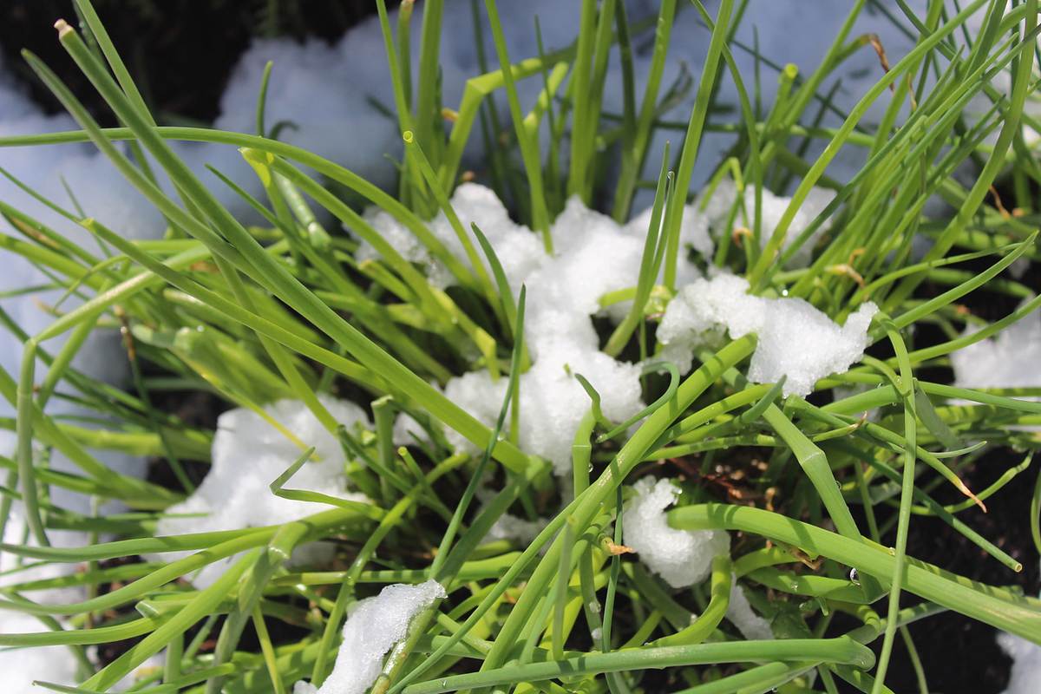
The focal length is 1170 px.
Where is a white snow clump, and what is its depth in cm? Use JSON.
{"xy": [546, 314], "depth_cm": 39.9}
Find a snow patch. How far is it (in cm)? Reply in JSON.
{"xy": [774, 326], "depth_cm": 35.3}
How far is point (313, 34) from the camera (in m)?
0.53
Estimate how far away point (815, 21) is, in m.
0.49
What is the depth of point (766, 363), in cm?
34.9
